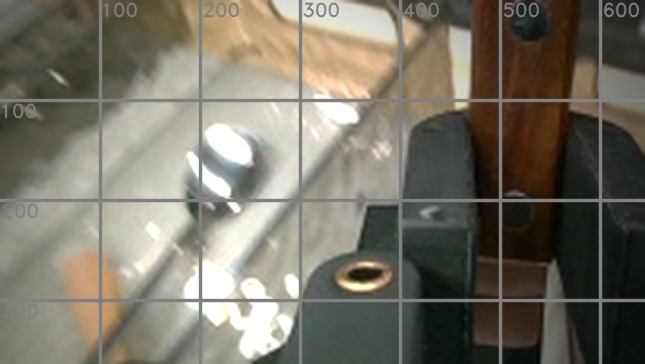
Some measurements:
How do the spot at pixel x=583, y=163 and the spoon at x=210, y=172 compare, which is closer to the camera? spot at pixel x=583, y=163
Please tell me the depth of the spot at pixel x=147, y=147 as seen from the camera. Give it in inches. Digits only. 15
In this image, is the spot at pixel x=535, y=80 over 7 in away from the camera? Nope.
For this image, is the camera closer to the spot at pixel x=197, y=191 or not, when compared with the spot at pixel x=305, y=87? Yep.
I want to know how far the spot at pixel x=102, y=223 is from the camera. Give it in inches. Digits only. 14
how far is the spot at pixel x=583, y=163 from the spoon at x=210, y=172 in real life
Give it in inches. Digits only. 11
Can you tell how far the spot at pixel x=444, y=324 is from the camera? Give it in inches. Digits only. 3
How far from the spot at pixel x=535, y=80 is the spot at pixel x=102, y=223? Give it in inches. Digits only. 12
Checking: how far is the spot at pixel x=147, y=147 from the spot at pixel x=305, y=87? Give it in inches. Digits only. 4
